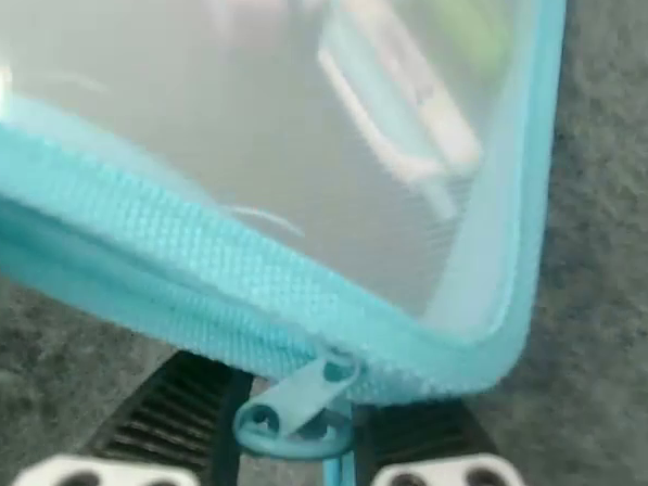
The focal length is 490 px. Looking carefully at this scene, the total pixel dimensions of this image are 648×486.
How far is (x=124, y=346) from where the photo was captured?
17.1cm

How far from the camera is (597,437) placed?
16.9 centimetres

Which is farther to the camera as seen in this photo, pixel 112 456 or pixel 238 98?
pixel 238 98

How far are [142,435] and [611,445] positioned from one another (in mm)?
161

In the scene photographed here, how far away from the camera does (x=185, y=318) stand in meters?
0.092

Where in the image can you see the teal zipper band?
(172, 271)

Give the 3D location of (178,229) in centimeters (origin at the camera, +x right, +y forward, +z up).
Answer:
(-2.4, 8.0, 0.2)

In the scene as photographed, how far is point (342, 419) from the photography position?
0.091 metres

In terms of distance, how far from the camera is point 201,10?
0.585ft

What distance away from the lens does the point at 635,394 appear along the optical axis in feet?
0.562

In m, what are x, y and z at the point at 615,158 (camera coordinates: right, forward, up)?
(0.111, 0.184, 0.032)

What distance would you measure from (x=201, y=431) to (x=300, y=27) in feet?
0.483

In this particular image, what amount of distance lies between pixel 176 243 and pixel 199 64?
0.113 m

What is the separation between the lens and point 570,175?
0.600 feet

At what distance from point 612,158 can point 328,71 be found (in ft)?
0.369

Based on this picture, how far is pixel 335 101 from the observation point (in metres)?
0.175

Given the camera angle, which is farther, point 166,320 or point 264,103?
point 264,103
